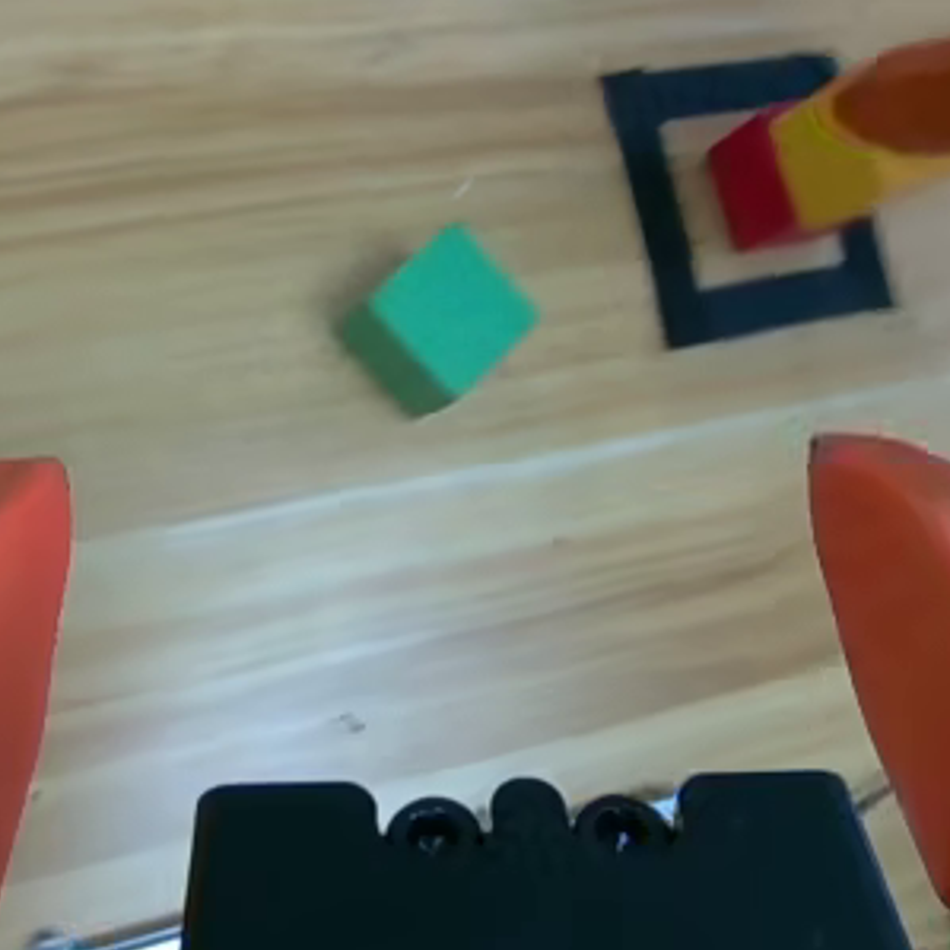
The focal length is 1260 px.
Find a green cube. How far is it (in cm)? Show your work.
Location: (449, 316)
Edge pixels: (377, 381), (500, 271)
Size in pixels = √((500 - 377)² + (381 - 271)²) = 165 px
Actual size ≈ 5.2 cm
Depth = focal length × actual size / size in pixels = 1260 × 5.2 / 165 = 39.7 cm
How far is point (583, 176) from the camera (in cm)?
43.9
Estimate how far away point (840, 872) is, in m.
0.072
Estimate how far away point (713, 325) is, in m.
0.443
